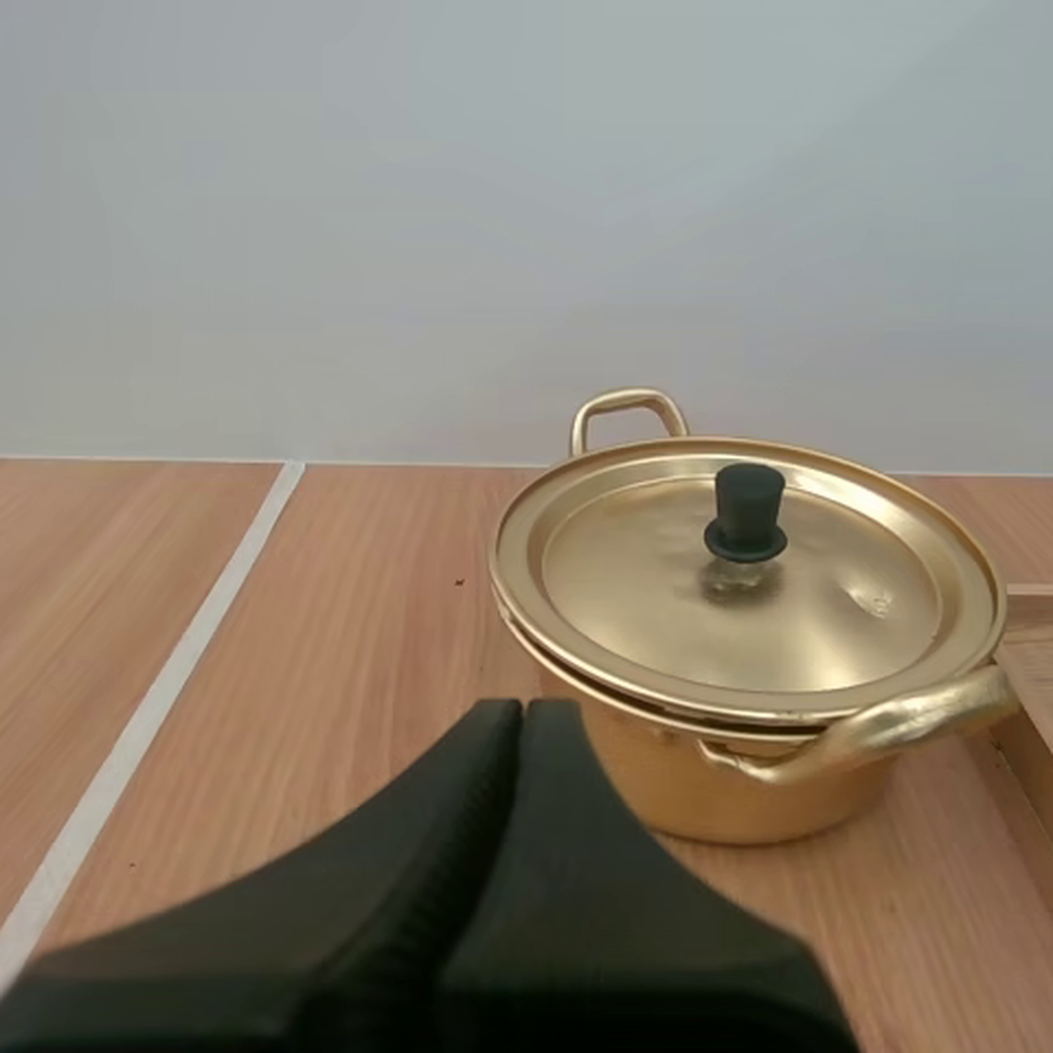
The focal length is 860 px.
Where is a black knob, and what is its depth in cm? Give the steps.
Pixel: (742, 536)
Edge pixels: (745, 463), (745, 562)
Apparent size = 562 - 463 = 99 px
True size: about 3.2 cm
Distance = focal length * true size / apparent size = 860 * 3.2 / 99 = 27.8 cm
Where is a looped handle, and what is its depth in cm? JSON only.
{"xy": [630, 395], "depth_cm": 36.5}
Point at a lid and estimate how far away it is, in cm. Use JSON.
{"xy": [790, 591], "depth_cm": 26.9}
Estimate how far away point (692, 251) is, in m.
0.44
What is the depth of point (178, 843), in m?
0.27
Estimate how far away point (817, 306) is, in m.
0.45
